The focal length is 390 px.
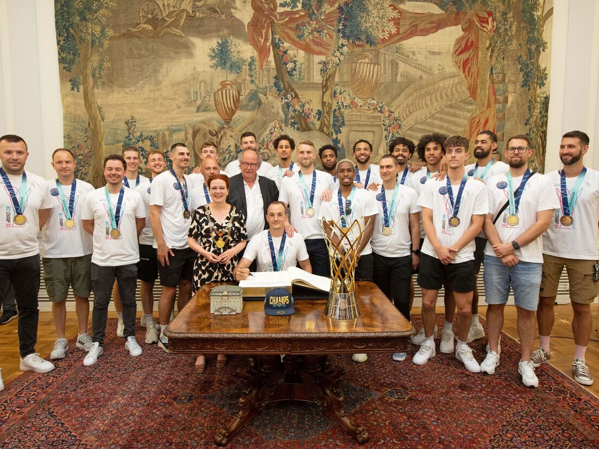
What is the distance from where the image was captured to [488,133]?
3.96m

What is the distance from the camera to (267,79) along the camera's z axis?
5116 millimetres

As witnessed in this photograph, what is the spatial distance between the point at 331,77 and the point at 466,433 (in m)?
4.24

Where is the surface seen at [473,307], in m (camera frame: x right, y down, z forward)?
(1.79, 0.85, 4.07)

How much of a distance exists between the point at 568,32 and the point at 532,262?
13.2 ft

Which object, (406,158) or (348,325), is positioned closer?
(348,325)

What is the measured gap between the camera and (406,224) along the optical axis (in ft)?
11.9

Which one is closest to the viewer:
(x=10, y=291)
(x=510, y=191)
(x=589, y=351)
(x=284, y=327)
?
(x=284, y=327)

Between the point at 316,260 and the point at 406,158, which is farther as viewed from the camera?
the point at 406,158

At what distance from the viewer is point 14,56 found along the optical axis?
4947 mm

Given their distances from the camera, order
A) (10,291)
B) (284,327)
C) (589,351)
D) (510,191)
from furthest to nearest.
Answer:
1. (10,291)
2. (589,351)
3. (510,191)
4. (284,327)

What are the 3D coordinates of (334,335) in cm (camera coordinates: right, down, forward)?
(17, 54, 191)

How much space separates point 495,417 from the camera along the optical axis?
2.63 meters

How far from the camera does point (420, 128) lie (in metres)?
5.30

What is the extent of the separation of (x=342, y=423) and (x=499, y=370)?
5.70 ft

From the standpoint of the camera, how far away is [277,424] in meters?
2.52

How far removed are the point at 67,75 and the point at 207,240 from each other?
349cm

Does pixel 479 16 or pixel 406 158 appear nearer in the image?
pixel 406 158

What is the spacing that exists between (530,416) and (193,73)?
500 centimetres

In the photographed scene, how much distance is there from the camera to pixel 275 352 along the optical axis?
1.93m

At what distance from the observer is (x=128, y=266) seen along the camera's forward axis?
356 centimetres

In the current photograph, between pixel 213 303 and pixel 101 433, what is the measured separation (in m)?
1.18

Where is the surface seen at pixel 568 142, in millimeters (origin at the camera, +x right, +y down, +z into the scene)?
(2184, -665, 3227)
